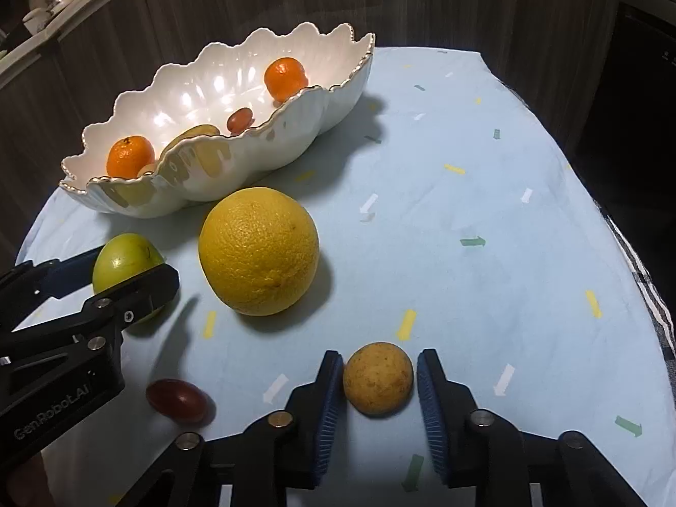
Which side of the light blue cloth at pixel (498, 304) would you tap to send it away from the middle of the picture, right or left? left
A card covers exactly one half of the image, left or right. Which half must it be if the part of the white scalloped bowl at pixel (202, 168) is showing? right
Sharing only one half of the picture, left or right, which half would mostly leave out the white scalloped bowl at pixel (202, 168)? right
